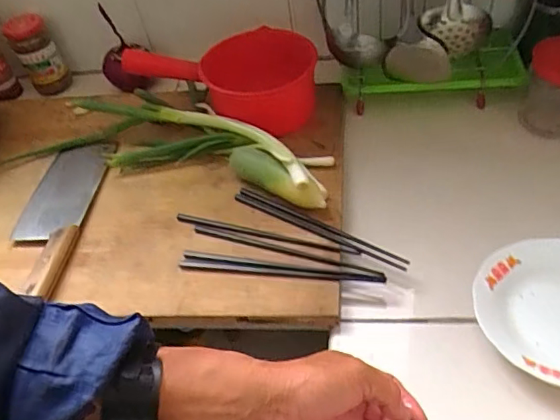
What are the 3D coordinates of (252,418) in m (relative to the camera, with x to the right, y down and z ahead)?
(-0.019, 0.146, 0.366)

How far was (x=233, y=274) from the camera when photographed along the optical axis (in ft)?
1.998

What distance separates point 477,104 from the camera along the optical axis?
77.2 centimetres

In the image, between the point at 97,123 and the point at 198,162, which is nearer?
the point at 198,162

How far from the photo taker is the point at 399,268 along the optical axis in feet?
1.916

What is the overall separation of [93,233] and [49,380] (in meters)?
0.364

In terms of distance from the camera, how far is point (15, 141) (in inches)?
32.16

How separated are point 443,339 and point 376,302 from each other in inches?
3.27

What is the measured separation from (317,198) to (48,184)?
39.4 centimetres

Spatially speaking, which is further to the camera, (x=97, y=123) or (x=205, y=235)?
(x=97, y=123)

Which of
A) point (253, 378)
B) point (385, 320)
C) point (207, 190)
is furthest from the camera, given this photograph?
point (207, 190)

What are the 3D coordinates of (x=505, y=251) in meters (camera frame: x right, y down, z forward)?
(0.249, 0.046, 0.567)

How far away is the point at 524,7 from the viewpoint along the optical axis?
72.3 centimetres

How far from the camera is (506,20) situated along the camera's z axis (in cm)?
73.3

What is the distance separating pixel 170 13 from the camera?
3.758 feet

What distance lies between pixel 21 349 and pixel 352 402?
0.226 meters

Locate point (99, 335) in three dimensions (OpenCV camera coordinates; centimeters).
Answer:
(-12.2, 8.5, 36.1)

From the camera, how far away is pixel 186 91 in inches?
33.72

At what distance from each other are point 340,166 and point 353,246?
0.139 metres

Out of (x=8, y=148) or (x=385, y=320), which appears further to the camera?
(x=8, y=148)

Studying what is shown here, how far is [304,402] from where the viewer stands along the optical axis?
1.213 ft

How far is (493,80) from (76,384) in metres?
0.669

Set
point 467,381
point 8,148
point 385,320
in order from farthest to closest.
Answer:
point 8,148 > point 385,320 > point 467,381
